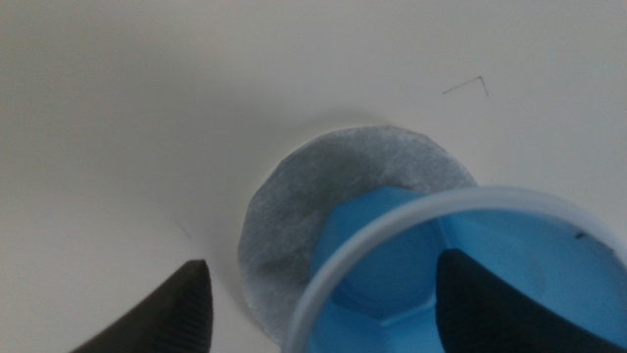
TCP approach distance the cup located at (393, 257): 3.5cm
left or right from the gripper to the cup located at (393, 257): Right
